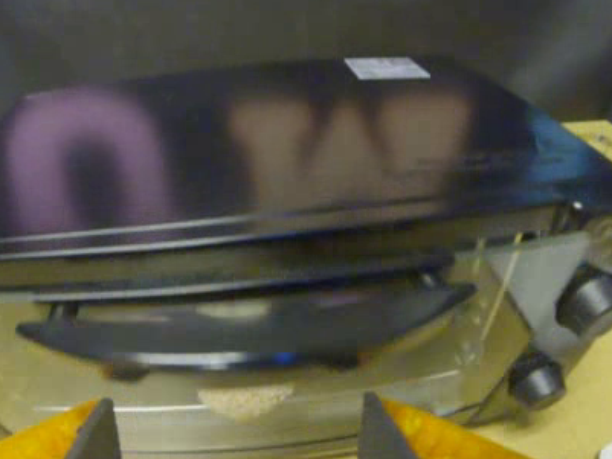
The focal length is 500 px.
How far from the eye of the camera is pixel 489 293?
0.629 feet

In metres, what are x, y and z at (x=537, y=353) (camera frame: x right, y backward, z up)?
(0.119, -0.229, -0.072)

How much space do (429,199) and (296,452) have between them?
0.597 ft

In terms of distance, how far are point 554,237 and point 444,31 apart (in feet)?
1.776

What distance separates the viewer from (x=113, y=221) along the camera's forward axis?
0.160 metres

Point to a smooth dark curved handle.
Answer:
(248, 330)

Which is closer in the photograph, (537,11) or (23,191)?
(23,191)

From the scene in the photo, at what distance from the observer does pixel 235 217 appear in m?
0.161

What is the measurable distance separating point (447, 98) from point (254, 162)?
130mm

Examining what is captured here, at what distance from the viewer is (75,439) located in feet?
0.353

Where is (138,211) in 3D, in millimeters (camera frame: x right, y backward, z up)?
(-58, -166, 7)

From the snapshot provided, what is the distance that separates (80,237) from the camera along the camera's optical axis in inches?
5.97

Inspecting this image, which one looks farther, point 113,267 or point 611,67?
point 611,67

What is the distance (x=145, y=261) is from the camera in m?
0.149

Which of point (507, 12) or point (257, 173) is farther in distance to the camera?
point (507, 12)

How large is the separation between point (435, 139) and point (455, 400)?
0.530 feet

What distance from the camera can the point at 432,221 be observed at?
6.35 inches

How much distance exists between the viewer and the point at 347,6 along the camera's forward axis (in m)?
0.572

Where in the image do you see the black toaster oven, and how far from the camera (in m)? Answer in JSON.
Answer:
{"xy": [266, 255], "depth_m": 0.156}
